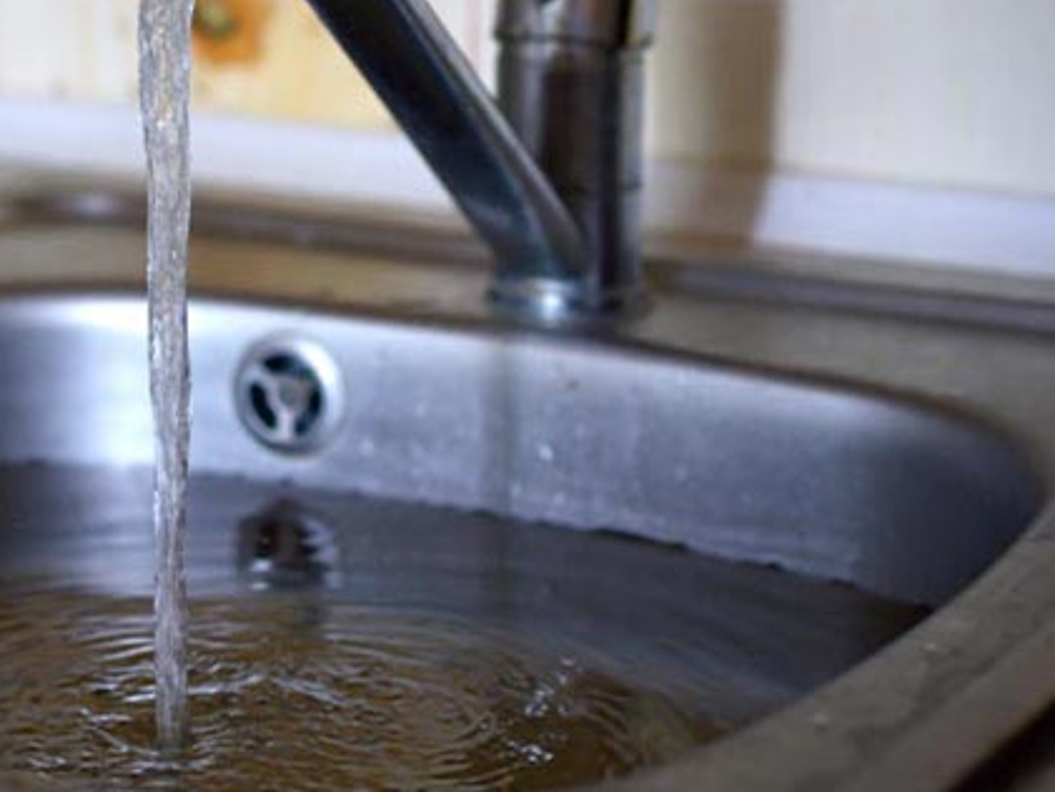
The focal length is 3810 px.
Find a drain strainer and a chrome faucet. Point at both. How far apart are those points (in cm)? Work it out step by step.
Drain strainer: pixel (289, 394), depth ≈ 113.8 cm
Chrome faucet: pixel (424, 73), depth ≈ 103.1 cm
Gap across the image ≈ 9.6 cm
Depth gap = 113.8 − 103.1 = 10.7 cm
Distance = √(gap across the image² + depth gap²) = √(9.6² + 10.7²) = 14.4 cm
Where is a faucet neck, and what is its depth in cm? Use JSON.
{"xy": [369, 38], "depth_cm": 102.8}
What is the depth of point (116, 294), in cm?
116.8
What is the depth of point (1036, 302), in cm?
109.3
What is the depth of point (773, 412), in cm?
105.6
